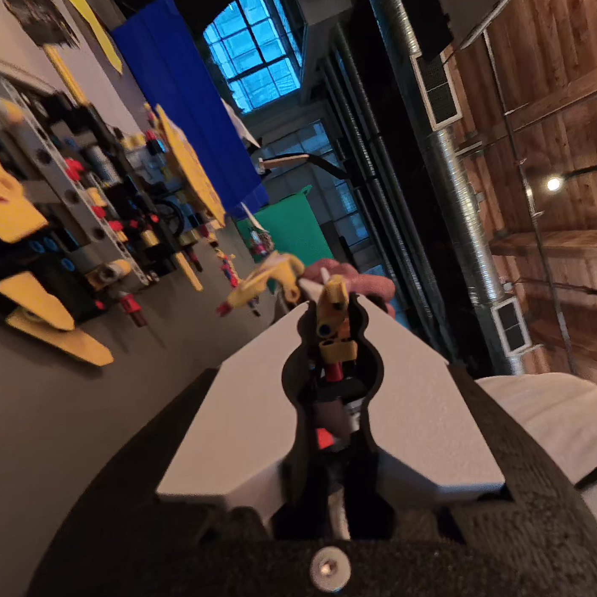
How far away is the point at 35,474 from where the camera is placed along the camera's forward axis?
0.105m

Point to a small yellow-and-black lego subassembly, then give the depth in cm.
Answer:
[332, 332], 13.1 cm

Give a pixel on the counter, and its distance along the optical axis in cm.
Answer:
[40, 431], 11.4 cm

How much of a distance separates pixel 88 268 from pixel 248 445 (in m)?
0.105

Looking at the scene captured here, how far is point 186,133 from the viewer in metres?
0.591

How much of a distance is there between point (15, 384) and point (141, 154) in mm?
172

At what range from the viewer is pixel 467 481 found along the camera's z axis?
59 mm

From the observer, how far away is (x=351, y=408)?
292 millimetres

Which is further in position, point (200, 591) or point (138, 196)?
point (138, 196)

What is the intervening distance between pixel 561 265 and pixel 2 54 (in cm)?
438.6

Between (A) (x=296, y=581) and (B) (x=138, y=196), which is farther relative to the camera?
(B) (x=138, y=196)

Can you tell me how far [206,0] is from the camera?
4.801 feet

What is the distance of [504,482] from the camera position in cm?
5.8

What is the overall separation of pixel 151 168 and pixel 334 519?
0.942 ft

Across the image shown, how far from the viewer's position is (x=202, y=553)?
0.163 ft

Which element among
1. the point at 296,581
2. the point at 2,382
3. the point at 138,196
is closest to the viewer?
the point at 296,581

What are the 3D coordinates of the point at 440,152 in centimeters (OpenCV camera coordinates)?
(150.9, -149.2, 355.9)

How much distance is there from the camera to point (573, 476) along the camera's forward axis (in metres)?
0.265

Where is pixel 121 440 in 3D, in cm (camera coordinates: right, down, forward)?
(-7.0, 5.9, 14.3)
